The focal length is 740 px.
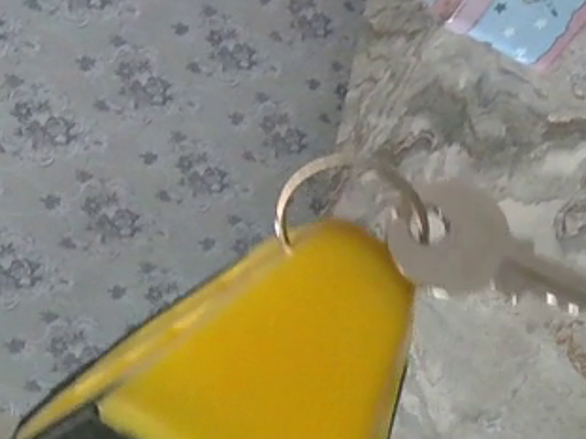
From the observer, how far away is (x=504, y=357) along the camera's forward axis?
1.294 feet

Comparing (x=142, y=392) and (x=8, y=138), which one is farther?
(x=8, y=138)

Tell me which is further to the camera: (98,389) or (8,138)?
(8,138)

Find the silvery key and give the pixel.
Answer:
(519,276)

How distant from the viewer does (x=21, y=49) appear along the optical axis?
2.045 ft

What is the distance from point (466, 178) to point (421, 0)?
0.191m

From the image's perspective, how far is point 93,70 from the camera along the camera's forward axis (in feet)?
2.111

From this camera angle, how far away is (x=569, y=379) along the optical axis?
346 millimetres

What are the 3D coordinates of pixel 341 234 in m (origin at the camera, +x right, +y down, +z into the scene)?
(0.007, 0.002, 0.099)

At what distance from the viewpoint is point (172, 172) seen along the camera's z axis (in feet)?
2.178

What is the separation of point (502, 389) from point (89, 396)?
0.325 metres

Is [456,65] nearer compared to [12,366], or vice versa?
[456,65]

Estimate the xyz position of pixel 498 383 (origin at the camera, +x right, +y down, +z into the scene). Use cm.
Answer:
(11.4, 9.1, 39.2)

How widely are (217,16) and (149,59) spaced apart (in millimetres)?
76

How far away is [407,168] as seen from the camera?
1.790ft

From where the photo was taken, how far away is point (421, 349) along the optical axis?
0.469 metres

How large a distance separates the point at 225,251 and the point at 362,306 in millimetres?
587

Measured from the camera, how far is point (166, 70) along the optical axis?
668mm
